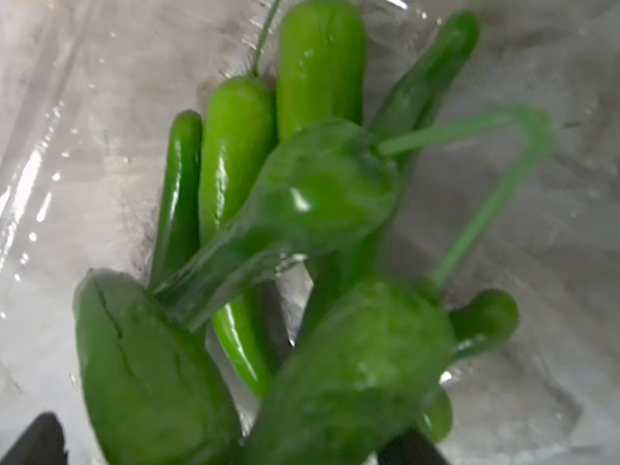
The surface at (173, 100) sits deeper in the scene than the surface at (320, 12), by 3.5 cm.
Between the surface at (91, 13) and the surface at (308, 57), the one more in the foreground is the surface at (308, 57).
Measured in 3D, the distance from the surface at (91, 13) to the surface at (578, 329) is 16.7 cm.
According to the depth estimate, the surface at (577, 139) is 14.2 cm from the camera.
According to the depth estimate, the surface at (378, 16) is 14.0 cm from the camera.
